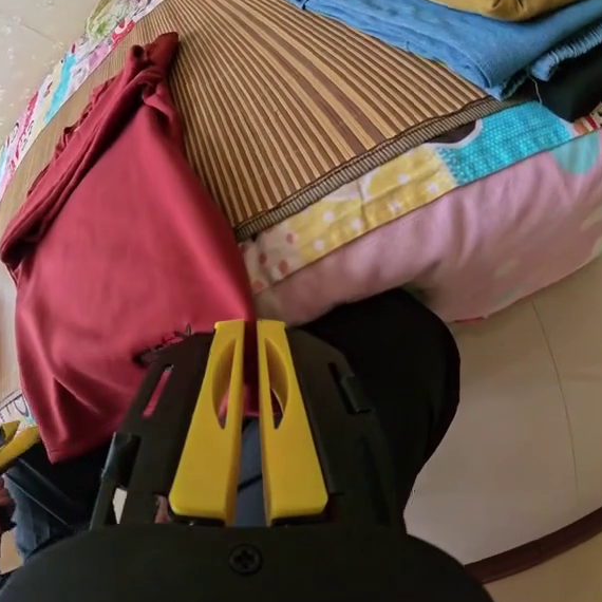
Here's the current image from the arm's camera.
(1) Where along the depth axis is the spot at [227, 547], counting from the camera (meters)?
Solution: 0.040 meters
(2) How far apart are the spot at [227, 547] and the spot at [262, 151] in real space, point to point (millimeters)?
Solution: 287 millimeters
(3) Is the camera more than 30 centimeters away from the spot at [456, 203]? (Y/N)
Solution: N
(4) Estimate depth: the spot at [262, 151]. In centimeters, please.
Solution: 25.9 centimeters
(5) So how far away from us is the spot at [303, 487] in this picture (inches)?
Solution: 2.4 inches
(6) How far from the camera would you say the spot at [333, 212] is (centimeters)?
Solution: 22.0 centimeters
